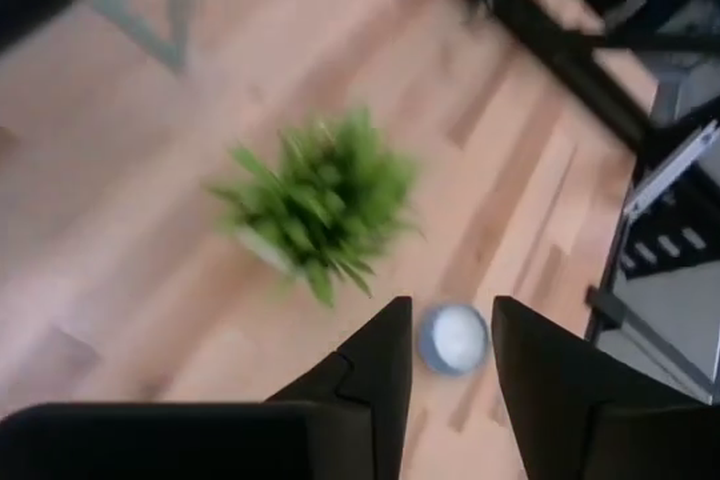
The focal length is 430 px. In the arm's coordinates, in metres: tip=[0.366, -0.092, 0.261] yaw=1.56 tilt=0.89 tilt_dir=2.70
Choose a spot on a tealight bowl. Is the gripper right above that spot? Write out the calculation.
Tealight bowl: pixel (452, 339)
Where the gripper would land: (271, 402)
Offset right in the image ≈ 0.138 m
Offset up in the image ≈ 0.054 m
Image right, in the arm's axes = (cos(yaw), sin(yaw)) = (cos(1.56), sin(1.56)) = (0.011, 1.000)
Image up, in the arm's axes = (-sin(yaw), cos(yaw)) = (-1.000, 0.011)
Move = offset right · image right + offset up · image up = 0.138 · (0.011, 1.000) + 0.054 · (-1.000, 0.011) = (-0.052, 0.139) m
New position = tip + move = (0.366, -0.092) + (-0.052, 0.139) = (0.314, 0.047) m
Length of the move = √((-0.052)² + 0.139²) = 0.148 m
Lined up (within 0.02 m)? 0.148 ≥ 0.02, so no
